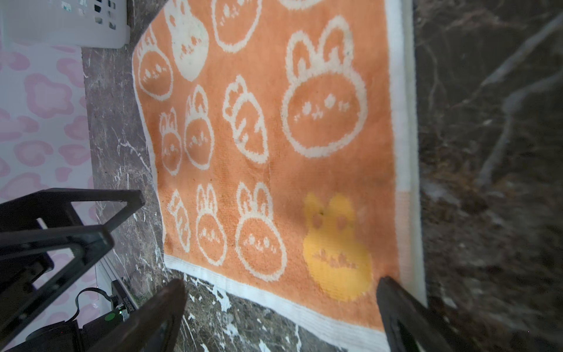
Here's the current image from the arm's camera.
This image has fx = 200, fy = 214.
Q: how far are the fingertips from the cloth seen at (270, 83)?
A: Looks like 11.0 cm.
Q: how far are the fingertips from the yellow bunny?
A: Looks like 3.7 cm.
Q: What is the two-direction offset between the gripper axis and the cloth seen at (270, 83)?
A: The gripper should go 0.4 cm to the left and 8.0 cm up.
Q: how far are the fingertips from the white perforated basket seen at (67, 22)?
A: Looks like 33.1 cm.
